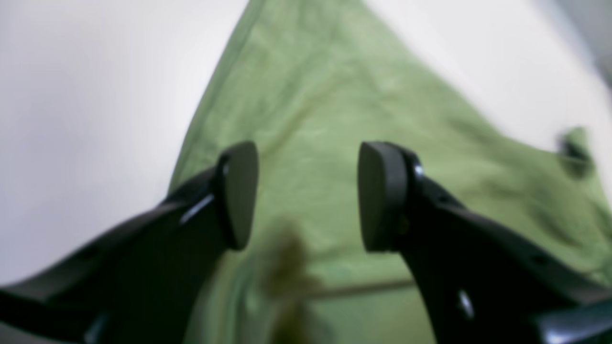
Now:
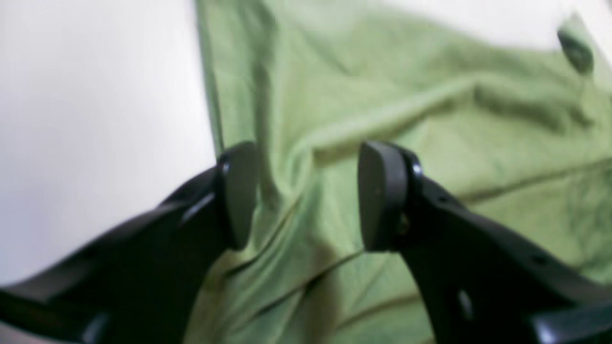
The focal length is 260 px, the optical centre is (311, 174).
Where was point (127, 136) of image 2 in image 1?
hidden
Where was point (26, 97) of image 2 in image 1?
out of view
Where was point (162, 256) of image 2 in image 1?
on the gripper
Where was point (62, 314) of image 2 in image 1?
on the gripper
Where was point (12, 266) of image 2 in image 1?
out of view
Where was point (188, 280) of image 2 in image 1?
on the gripper
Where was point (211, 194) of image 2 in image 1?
on the gripper
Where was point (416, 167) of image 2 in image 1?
on the gripper
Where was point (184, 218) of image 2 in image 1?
on the gripper
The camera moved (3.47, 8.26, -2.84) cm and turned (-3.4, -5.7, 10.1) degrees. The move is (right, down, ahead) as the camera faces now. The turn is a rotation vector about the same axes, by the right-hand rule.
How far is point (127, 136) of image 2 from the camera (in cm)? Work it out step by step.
Same point in image 1: hidden, so can't triangulate
Depth by eye ≈ 15.7 cm
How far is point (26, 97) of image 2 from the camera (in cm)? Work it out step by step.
Same point in image 1: out of view, so can't triangulate
Depth by eye ≈ 14.5 cm
